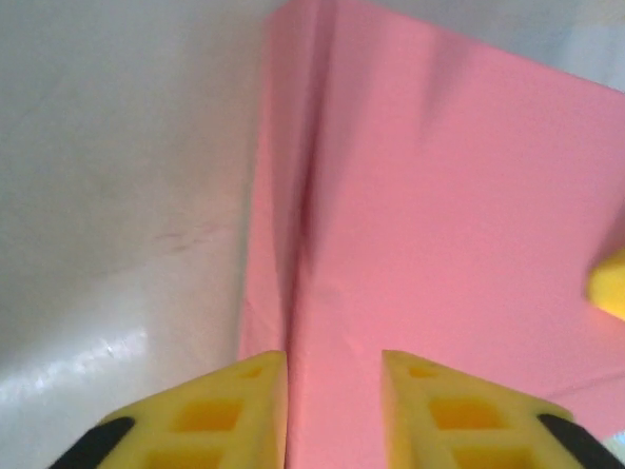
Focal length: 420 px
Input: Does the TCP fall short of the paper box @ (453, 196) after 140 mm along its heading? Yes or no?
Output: No
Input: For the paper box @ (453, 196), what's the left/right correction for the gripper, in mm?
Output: Right 42 mm
